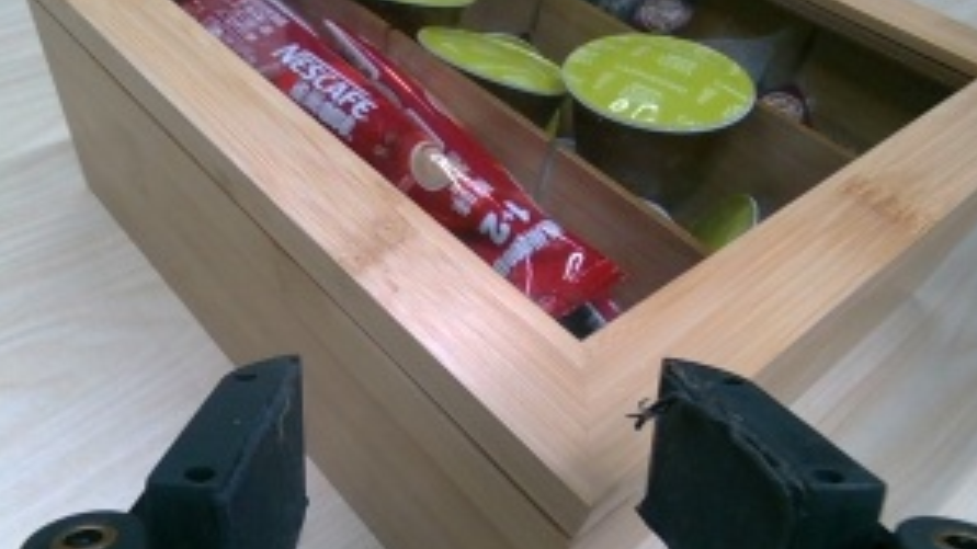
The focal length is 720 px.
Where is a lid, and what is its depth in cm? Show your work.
Position in the image: (659, 83)
Opposite edges: (563, 73), (756, 94)
Size in the image = sqrt((756 - 563)^2 + (94 - 73)^2) = 194 px
True size ≈ 5.4 cm
Distance from the camera = focal length * true size / size in the image = 720 * 5.4 / 194 = 20.0 cm
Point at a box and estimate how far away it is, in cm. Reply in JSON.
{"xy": [475, 445], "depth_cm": 12.7}
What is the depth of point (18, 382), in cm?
21.4
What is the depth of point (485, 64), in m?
0.208
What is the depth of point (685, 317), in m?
0.134
